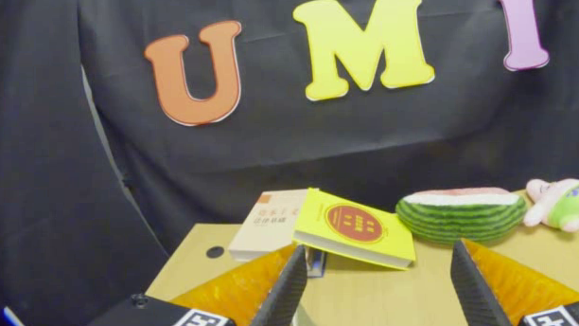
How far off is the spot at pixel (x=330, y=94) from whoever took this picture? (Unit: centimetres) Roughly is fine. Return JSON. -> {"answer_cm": 76}
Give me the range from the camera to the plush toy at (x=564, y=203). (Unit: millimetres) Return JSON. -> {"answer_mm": 448}
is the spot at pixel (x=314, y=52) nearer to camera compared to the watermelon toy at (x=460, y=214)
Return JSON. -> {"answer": false}
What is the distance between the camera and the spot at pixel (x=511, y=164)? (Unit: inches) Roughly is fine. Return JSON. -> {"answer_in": 29}
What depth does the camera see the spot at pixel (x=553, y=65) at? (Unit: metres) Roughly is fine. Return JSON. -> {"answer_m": 0.58}
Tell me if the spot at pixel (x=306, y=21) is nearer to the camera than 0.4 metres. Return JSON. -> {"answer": false}
